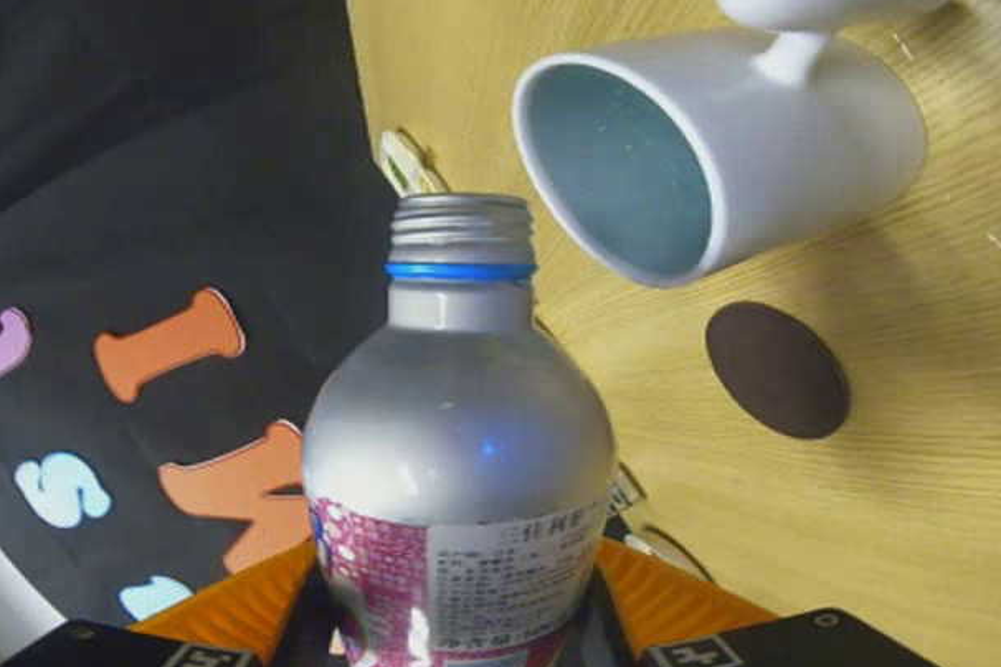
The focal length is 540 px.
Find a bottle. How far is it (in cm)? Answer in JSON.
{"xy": [455, 426], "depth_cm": 8.7}
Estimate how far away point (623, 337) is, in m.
0.328
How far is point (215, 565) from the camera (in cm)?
78.8
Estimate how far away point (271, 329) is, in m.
0.805
